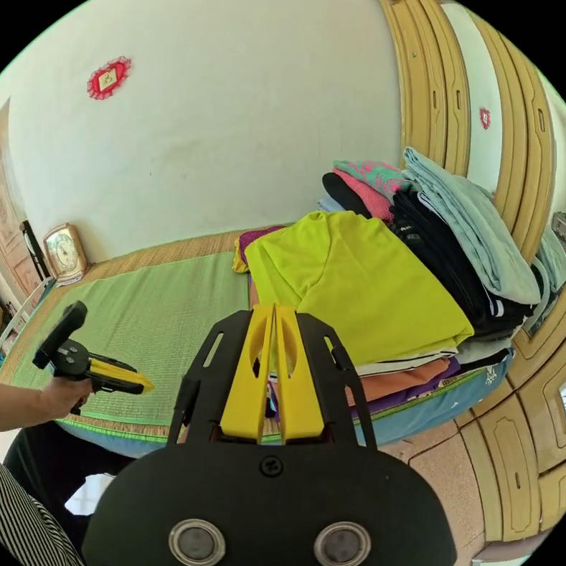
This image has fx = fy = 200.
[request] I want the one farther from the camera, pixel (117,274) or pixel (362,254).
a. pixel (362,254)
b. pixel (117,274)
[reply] b. pixel (117,274)
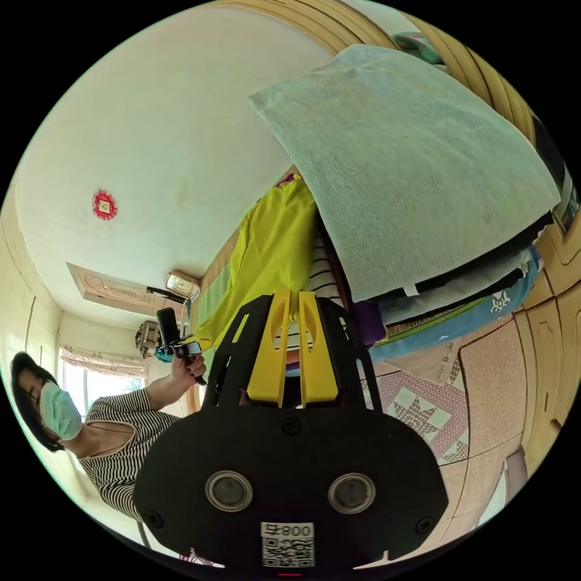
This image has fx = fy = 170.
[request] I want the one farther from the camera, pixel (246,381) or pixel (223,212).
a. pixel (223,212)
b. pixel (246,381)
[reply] a. pixel (223,212)
